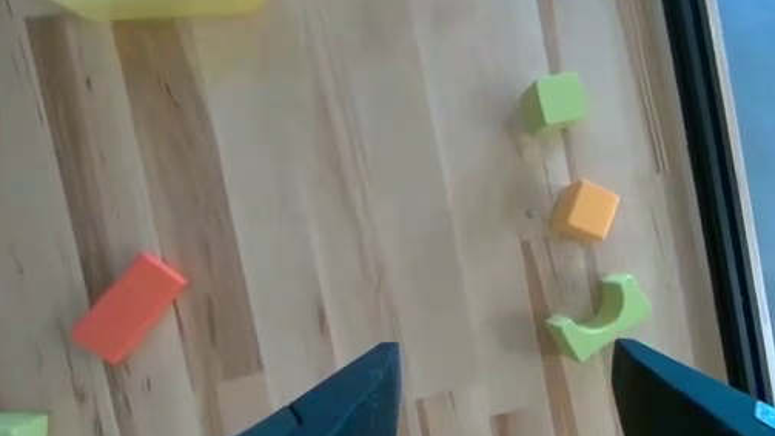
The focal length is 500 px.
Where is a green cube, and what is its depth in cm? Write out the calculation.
Location: (555, 102)
Opposite edges: (521, 109), (584, 98)
Size in pixels = sqrt((584 - 521)^2 + (109 - 98)^2) = 64 px
Real size ≈ 4.2 cm
Depth = focal length * real size / size in pixels = 500 * 4.2 / 64 = 32.8 cm
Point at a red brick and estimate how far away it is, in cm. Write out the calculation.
Location: (128, 305)
Opposite edges: (91, 352), (169, 264)
Size in pixels = sqrt((169 - 91)^2 + (352 - 264)^2) = 118 px
Real size ≈ 6.4 cm
Depth = focal length * real size / size in pixels = 500 * 6.4 / 118 = 27.1 cm
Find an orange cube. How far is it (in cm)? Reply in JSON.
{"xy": [587, 211], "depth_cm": 32.0}
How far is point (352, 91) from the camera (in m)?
0.321
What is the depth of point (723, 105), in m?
0.362
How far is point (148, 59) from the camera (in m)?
0.297
